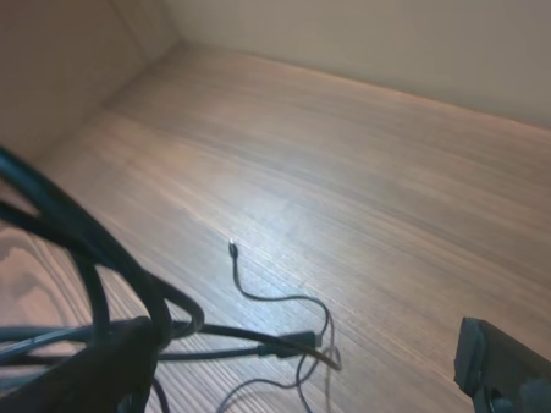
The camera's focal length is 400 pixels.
> What lateral offset do the fingertips have to make up to be aligned with the tiny connector at 307,339? A rough figure will do. Reply in plain English.
With respect to the gripper tips, the lateral displacement of the tiny connector at 307,339 is 8 mm to the left.
> If the end effector travels 700 mm straight along where it's pointed, does it stop short of the tiny connector at 307,339? Write 1 for yes and 0 for no.
0
